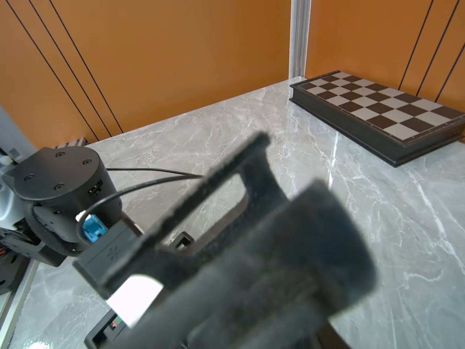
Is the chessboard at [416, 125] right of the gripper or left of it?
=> right
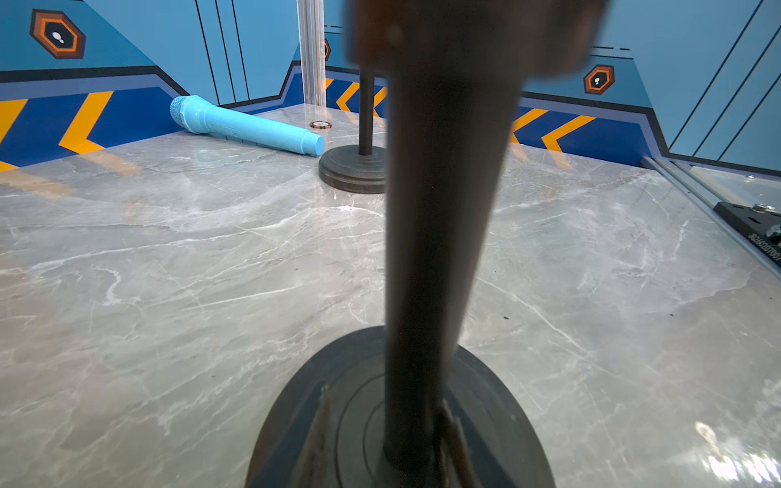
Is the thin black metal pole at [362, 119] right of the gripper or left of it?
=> left
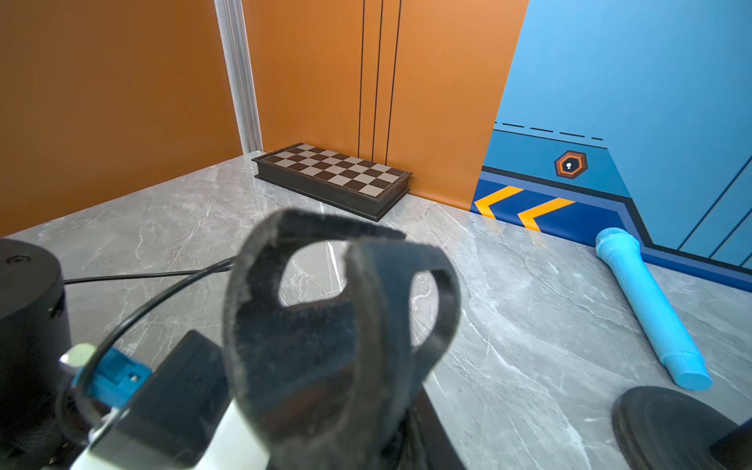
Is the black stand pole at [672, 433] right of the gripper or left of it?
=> right
